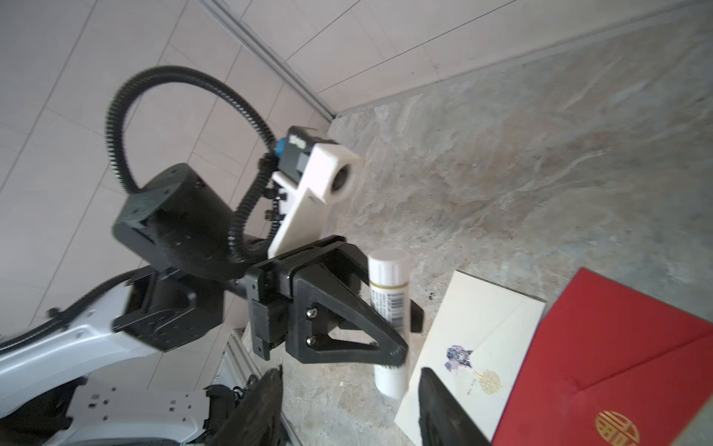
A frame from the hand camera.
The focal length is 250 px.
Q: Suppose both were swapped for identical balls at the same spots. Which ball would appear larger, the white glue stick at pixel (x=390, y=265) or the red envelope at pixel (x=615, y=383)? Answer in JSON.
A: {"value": "the white glue stick"}
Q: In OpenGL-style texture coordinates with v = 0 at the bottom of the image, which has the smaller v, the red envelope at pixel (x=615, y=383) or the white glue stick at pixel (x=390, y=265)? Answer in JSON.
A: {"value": "the red envelope"}
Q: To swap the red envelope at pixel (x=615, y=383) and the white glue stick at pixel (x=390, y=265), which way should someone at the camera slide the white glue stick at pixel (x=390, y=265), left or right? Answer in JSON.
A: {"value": "right"}
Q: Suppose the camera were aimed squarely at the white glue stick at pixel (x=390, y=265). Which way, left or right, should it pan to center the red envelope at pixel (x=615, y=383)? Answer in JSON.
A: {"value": "right"}
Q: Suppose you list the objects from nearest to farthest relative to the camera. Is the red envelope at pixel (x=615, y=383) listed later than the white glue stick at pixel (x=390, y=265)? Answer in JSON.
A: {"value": "yes"}
